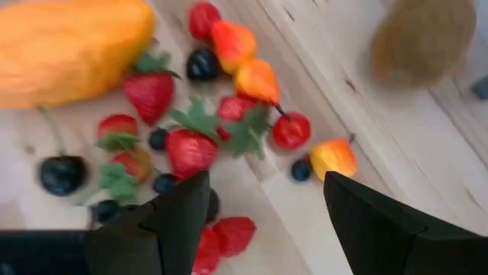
gripper aperture needed for the small dark blue ball located at column 302, row 166, in cm? Roughly 1.3 centimeters
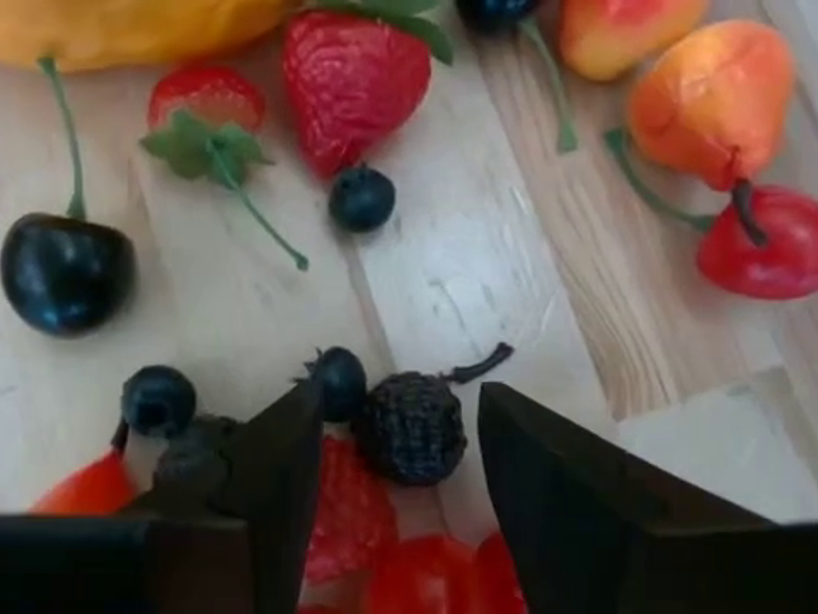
gripper aperture needed for the small dark berry located at column 157, row 391, in cm? Roughly 1.5 centimeters
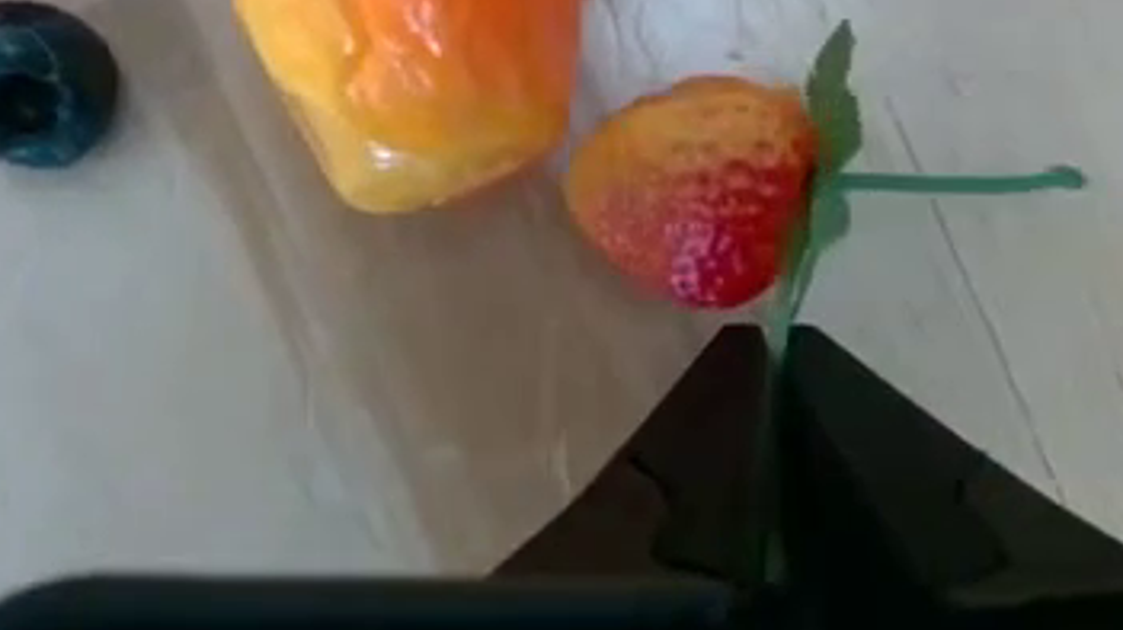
gripper aperture needed for the strawberry located at column 689, row 180, in cm? Roughly 2.2 centimeters
